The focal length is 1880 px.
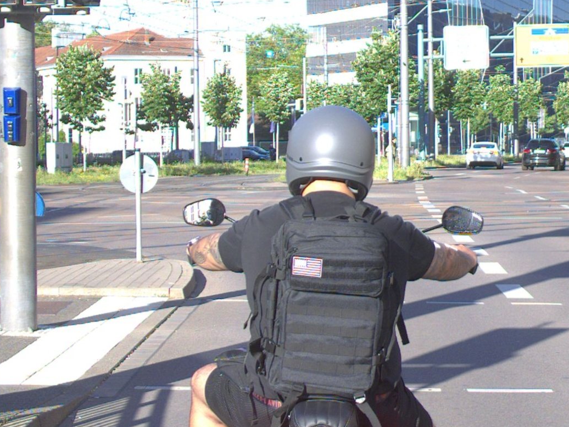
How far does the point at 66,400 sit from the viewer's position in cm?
1062

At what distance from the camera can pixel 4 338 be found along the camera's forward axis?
45.2ft

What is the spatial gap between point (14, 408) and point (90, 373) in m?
1.85

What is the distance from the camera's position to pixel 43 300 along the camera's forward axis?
14.2 meters

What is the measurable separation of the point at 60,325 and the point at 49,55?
7.07 ft

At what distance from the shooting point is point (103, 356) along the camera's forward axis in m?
12.9

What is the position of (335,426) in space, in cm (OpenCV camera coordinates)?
(13, 55, 494)

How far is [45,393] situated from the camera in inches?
437

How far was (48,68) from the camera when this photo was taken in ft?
46.5

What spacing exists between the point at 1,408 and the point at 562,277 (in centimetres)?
1097

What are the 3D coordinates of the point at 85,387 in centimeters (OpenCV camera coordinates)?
(-118, 103, 1135)

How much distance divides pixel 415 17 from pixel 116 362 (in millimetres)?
62127

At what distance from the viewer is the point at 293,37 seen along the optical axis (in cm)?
7469

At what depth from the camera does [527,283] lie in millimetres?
19393

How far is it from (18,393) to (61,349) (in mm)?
2231

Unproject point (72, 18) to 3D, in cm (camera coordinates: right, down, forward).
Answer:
(-157, -144, 1406)

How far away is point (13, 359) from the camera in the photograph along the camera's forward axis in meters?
12.6
